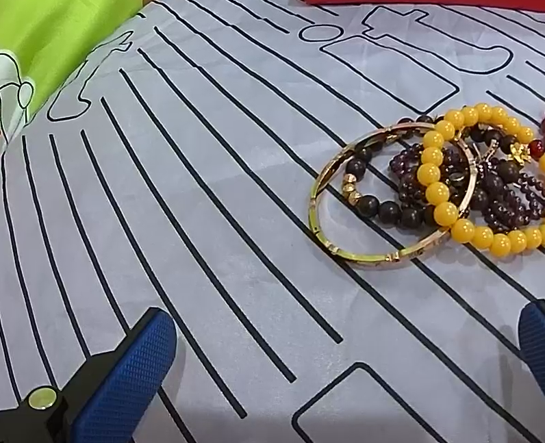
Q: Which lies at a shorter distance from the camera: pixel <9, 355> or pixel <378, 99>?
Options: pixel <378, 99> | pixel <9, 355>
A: pixel <9, 355>
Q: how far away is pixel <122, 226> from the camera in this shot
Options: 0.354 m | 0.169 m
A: 0.169 m
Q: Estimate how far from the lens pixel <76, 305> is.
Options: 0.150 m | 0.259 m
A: 0.150 m
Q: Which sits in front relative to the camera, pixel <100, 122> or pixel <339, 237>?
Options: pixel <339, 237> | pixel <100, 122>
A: pixel <339, 237>
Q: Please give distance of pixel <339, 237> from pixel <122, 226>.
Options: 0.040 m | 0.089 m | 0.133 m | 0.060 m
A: 0.089 m
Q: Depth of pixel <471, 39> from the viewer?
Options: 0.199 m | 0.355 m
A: 0.199 m
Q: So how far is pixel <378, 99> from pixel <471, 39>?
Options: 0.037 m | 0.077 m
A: 0.077 m
